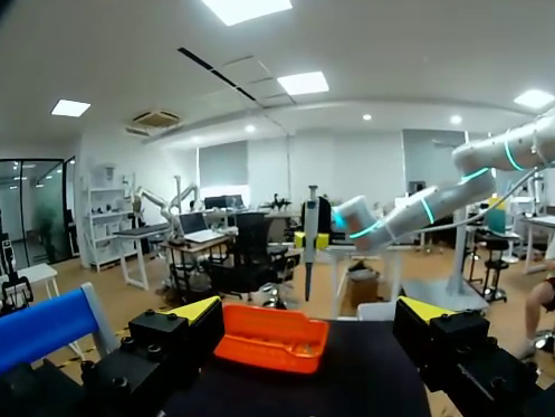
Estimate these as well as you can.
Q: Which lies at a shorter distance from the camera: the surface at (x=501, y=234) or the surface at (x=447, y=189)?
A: the surface at (x=447, y=189)
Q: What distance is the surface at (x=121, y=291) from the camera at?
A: 2.58 m
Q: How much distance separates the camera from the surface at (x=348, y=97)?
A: 3.37 m
